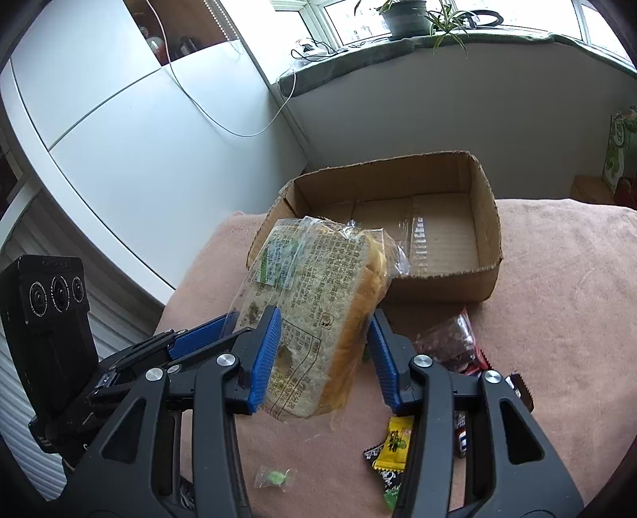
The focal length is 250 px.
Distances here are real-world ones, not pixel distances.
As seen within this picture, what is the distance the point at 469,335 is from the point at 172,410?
7.33 inches

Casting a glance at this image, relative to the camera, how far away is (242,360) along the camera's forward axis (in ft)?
0.249

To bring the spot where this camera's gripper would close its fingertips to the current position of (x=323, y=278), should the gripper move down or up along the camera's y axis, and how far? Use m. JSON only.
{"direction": "up", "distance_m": 0.024}

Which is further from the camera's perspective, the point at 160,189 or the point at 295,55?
the point at 295,55

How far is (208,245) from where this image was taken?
47.7 centimetres

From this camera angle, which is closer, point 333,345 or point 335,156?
point 333,345

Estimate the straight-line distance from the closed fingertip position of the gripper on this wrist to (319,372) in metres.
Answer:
0.033

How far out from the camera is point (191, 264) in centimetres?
46.2

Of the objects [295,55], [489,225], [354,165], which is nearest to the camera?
[489,225]

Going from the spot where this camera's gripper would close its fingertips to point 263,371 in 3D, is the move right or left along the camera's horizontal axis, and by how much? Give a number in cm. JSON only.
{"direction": "left", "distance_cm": 2.1}

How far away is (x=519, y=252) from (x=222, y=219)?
0.571 metres

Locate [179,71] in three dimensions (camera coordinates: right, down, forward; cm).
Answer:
(-33.0, -42.2, 38.5)

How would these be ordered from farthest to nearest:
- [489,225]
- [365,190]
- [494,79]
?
[494,79], [365,190], [489,225]

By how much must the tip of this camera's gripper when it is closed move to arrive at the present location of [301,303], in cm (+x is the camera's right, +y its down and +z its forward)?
(-1.1, -1.1, -0.9)

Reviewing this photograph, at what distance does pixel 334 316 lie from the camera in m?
0.109

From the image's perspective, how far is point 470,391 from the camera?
0.061 m

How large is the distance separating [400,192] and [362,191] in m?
0.055

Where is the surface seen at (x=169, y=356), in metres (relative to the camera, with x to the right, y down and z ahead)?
(-0.101, 0.070, 0.131)

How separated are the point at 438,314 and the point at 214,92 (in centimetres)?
66.0

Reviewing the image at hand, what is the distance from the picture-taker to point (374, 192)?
12.90 inches

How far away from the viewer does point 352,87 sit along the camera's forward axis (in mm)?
571

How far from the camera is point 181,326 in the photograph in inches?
13.62

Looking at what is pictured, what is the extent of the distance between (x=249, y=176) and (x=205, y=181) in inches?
5.60

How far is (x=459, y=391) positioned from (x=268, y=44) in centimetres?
96.9

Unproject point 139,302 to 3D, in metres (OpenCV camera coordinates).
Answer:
(-0.439, 0.121, 0.467)

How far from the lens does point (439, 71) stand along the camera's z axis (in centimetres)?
44.3

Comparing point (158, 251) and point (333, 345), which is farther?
point (158, 251)
